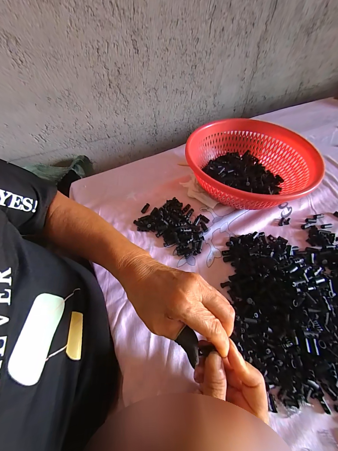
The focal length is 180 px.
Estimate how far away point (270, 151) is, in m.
0.360
